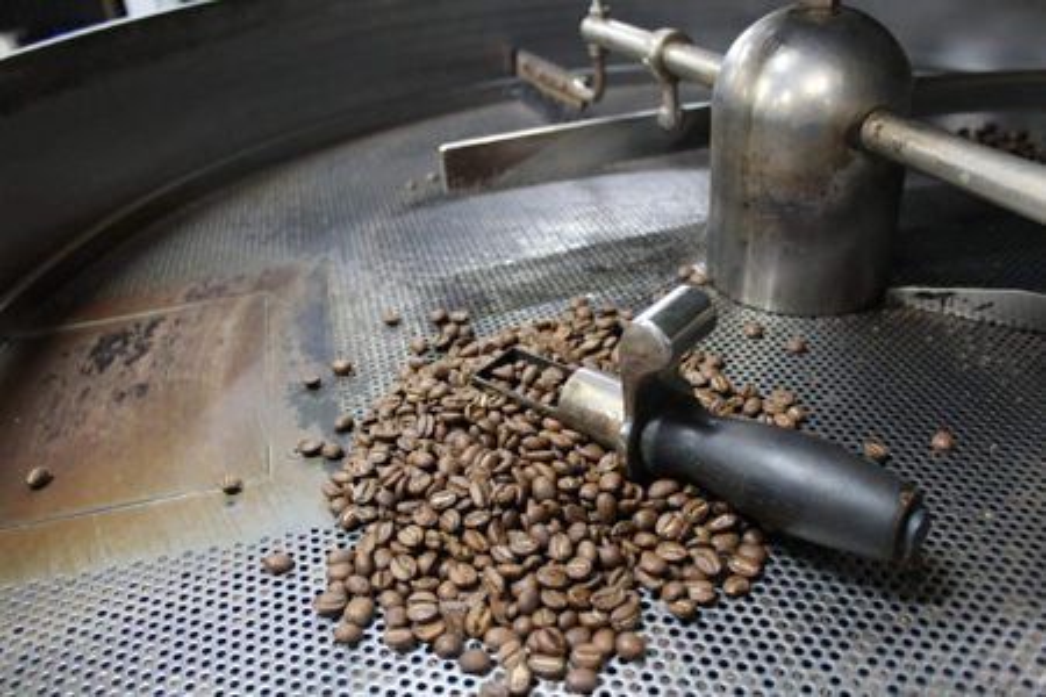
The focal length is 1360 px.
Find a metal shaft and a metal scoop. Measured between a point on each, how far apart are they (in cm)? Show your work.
Metal shaft: at (647, 45), depth ≈ 81.4 cm
Metal scoop: at (726, 444), depth ≈ 56.8 cm
Difference across the image ≈ 22.1 cm
Depth difference = 81.4 - 56.8 = 24.6 cm
Total distance = √(difference across the image² + depth difference²) = √(22.1² + 24.6²) = 33.1 cm
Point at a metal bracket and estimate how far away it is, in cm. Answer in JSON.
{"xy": [658, 361], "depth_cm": 55.8}
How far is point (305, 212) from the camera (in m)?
0.874
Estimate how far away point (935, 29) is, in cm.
100.7
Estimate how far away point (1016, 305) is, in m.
0.682
